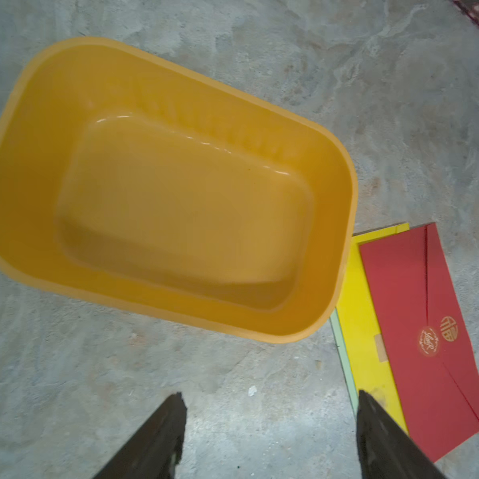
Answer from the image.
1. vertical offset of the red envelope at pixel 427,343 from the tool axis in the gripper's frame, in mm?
127 mm down
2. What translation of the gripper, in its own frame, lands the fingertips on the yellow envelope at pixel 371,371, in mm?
100 mm to the right / 137 mm down / 126 mm forward
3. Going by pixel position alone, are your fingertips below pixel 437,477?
no
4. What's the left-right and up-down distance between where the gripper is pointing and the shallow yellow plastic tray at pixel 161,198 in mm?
97 mm to the left / 19 mm up
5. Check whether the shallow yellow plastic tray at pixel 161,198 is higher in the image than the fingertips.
yes
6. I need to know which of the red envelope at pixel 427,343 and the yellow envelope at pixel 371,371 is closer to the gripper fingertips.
the yellow envelope
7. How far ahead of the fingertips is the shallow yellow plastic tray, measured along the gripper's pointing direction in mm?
165 mm
